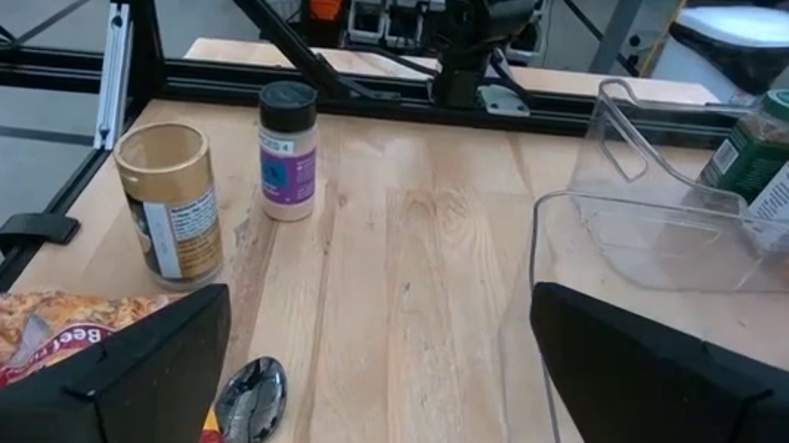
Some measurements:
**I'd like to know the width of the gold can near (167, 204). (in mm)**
about 53 millimetres

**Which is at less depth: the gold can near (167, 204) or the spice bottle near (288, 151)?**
the gold can

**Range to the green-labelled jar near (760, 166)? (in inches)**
about 16.7 inches

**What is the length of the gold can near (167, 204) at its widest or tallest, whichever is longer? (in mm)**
about 112 millimetres

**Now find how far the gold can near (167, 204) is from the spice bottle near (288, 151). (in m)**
about 0.109 metres

